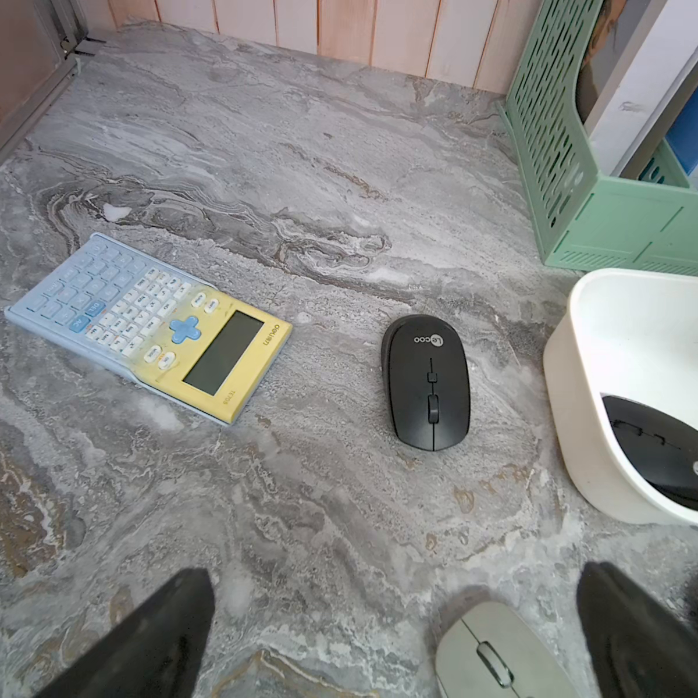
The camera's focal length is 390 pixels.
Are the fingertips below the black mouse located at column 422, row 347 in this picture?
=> yes
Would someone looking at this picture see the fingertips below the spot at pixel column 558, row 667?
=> no
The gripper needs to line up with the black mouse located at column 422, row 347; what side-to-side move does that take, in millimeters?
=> 18 mm right
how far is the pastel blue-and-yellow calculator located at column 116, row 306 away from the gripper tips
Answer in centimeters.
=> 25.8 cm
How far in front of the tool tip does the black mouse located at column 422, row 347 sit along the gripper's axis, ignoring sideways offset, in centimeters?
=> 17.7 cm
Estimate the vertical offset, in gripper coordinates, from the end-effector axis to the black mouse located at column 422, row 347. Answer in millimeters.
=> 27 mm down
